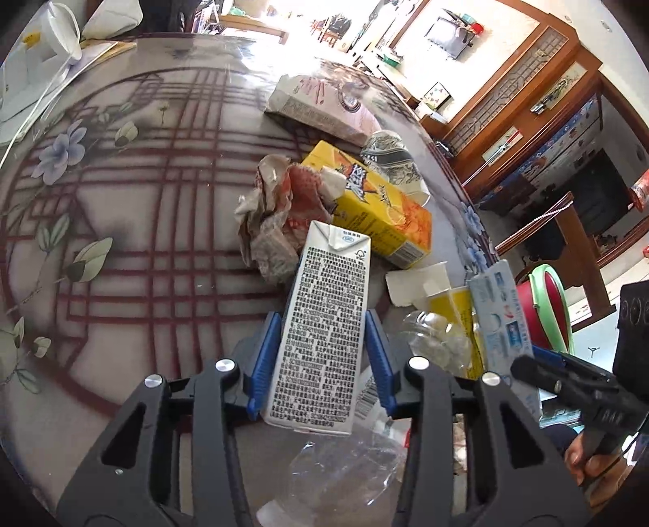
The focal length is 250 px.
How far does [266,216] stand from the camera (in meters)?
0.139

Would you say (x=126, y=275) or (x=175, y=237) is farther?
(x=175, y=237)

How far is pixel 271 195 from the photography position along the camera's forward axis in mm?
140

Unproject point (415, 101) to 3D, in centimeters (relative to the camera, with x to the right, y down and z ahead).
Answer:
(102.8, -169.6, 226.2)

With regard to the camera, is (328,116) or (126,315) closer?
(126,315)

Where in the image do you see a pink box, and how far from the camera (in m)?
[320,105], 0.229 m

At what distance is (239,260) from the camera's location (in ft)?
0.539

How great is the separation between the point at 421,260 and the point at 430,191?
14.4 centimetres

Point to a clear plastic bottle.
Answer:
[345,467]

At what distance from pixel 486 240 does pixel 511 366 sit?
0.301 meters

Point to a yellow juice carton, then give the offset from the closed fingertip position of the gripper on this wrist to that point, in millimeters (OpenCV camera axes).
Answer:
(377, 206), offset (45, -73, 66)

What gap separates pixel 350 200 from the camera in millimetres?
186

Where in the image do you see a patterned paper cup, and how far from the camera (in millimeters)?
(392, 162), 252 millimeters

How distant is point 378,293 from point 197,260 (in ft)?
0.465

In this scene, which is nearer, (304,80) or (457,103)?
(304,80)

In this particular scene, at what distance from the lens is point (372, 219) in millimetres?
191

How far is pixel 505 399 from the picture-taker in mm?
51

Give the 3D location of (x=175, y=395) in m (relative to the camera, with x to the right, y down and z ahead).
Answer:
(-0.048, 0.046, 0.061)

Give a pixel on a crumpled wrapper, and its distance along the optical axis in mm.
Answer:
(279, 210), 138 mm

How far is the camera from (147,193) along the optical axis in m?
0.153

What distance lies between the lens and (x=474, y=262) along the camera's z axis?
306mm

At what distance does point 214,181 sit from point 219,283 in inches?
3.50

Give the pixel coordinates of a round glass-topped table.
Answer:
(142, 203)
